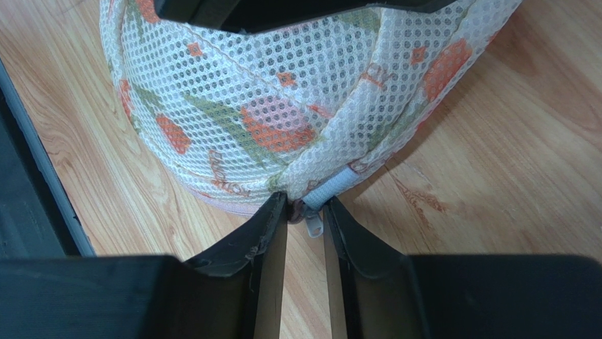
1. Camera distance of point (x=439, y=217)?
13.3 centimeters.
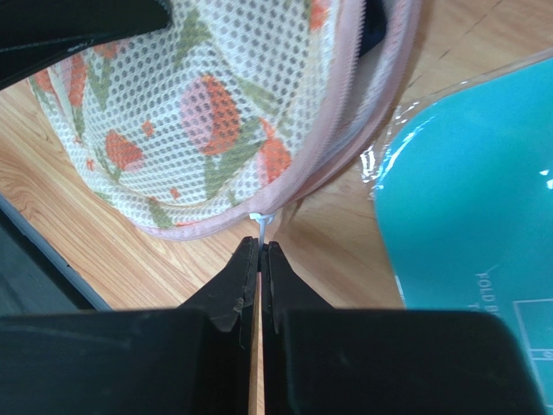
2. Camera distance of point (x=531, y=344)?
11.7 centimeters.
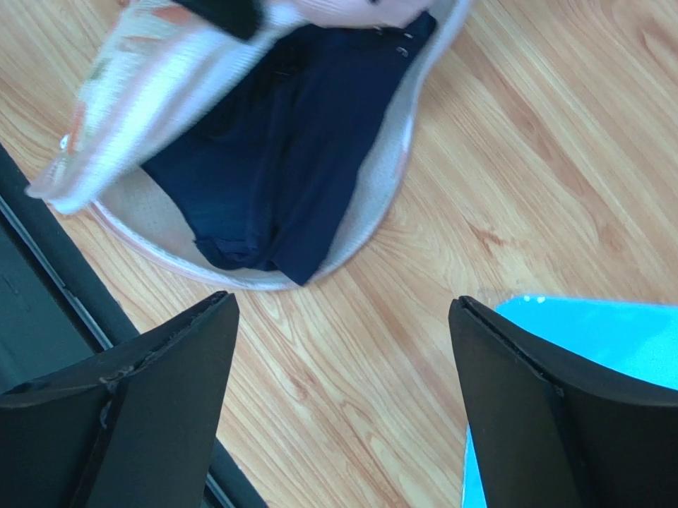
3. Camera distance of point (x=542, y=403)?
7.9 centimeters.
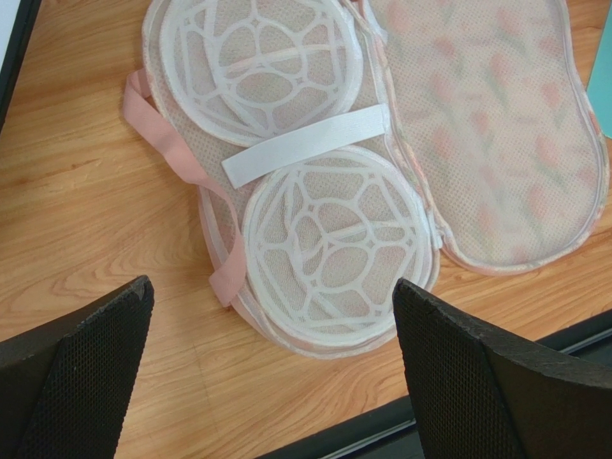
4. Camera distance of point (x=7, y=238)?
28.0 centimeters.
